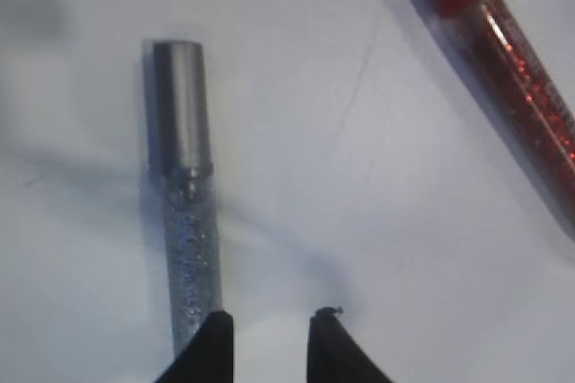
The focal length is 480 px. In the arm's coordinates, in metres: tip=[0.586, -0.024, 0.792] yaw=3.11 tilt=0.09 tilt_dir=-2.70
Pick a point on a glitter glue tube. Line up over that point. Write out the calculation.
Glitter glue tube: at (189, 210)
Spot straight below the gripper: (264, 296)
Error right in the image ≈ -0.021 m
Error up in the image ≈ 0.030 m
Image right, in the arm's axes = (cos(yaw), sin(yaw)) = (cos(3.11), sin(3.11)) = (-1.000, 0.032)
Image up, in the arm's axes = (-sin(yaw), cos(yaw)) = (-0.032, -1.000)
Move = error right × image right + error up × image up = -0.021 × (-1.000, 0.032) + 0.030 × (-0.032, -1.000) = (0.020, -0.031) m
New position = tip + move = (0.586, -0.024) + (0.020, -0.031) = (0.606, -0.055) m
Distance to move = √(0.020² + (-0.031)²) = 0.037 m
Lined up already (within 0.02 m)? 0.037 ≥ 0.02, so no
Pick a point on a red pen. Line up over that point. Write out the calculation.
Red pen: at (482, 28)
Spot straight below the gripper: (264, 296)
Error right in the image ≈ 0.054 m
Error up in the image ≈ 0.076 m
Image right, in the arm's axes = (cos(yaw), sin(yaw)) = (cos(3.11), sin(3.11)) = (-1.000, 0.032)
Image up, in the arm's axes = (-sin(yaw), cos(yaw)) = (-0.032, -1.000)
Move = error right × image right + error up × image up = 0.054 × (-1.000, 0.032) + 0.076 × (-0.032, -1.000) = (-0.056, -0.074) m
New position = tip + move = (0.586, -0.024) + (-0.056, -0.074) = (0.530, -0.098) m
Distance to move = √((-0.056)² + (-0.074)²) = 0.093 m
Lined up already (within 0.02 m)? 0.093 ≥ 0.02, so no
